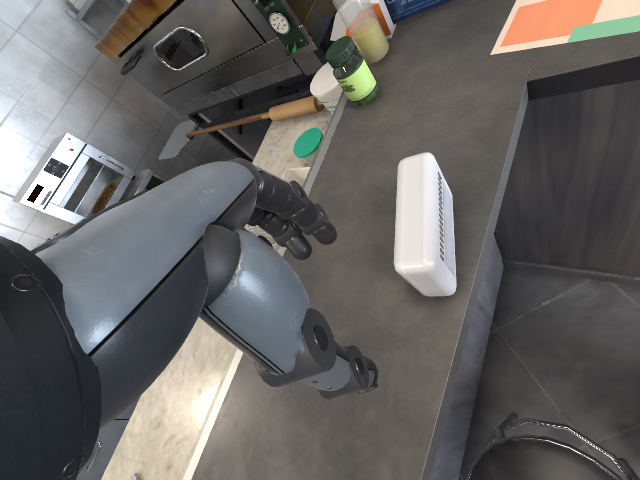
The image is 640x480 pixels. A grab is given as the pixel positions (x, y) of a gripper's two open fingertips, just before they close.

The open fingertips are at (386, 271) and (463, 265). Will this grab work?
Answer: No

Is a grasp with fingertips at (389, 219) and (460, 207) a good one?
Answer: Yes

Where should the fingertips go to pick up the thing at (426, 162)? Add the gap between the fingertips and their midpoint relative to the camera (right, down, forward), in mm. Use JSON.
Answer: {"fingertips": [[389, 227], [458, 210]], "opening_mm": 79, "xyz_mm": [119, -24, 349]}

